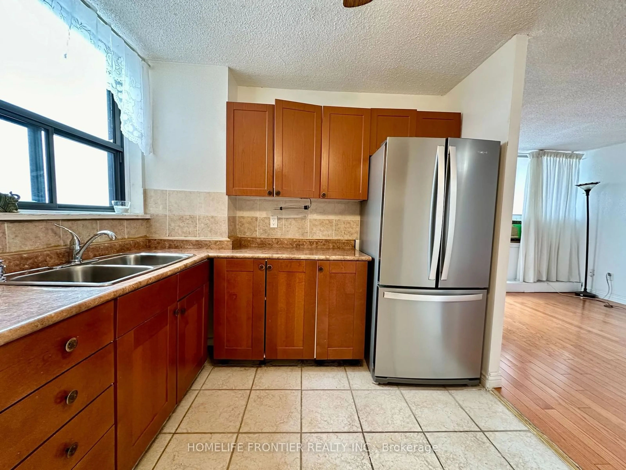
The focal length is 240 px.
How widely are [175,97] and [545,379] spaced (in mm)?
3816

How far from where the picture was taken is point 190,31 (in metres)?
1.71

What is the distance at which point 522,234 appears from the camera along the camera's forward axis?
13.4 ft

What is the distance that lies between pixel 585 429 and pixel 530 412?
26cm

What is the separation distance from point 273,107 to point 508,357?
10.0ft

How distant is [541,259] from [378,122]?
4.17 meters

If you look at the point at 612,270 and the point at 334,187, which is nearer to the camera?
the point at 334,187

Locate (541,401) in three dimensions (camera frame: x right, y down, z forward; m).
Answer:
(1.58, 1.15, 1.66)

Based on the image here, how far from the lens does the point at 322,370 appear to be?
1.96 m

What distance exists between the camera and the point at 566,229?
415 centimetres

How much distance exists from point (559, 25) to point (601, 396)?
8.34ft

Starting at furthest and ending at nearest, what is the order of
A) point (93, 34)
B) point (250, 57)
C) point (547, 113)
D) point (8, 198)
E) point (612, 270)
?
point (612, 270) > point (547, 113) > point (250, 57) > point (93, 34) > point (8, 198)

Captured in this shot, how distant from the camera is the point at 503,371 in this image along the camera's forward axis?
200cm

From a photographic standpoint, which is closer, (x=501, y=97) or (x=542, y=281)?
(x=501, y=97)

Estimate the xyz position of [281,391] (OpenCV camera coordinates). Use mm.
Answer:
(-222, 1097, 1697)

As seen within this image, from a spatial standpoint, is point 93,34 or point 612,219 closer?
point 93,34

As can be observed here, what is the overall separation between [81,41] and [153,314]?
75.8 inches

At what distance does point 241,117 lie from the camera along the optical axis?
2.08 metres

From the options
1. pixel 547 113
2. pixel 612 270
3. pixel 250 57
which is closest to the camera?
pixel 250 57

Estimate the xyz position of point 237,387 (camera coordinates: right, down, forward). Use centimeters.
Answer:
(-54, 109, 173)

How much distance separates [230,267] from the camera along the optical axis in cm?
190

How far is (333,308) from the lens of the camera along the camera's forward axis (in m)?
1.94

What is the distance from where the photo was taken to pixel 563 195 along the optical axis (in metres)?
4.14
